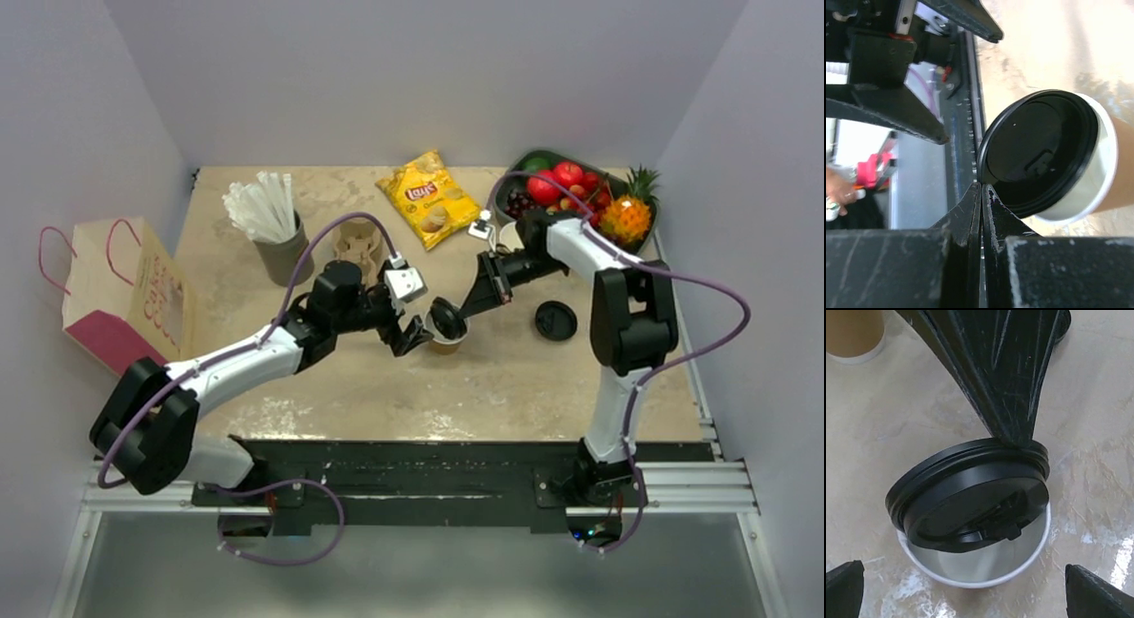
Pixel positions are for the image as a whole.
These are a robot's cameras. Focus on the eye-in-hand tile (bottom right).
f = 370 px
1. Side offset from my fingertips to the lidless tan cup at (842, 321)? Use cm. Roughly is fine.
11 centimeters to the left
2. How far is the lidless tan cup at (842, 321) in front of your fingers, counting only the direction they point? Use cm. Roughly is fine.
about 26 centimeters
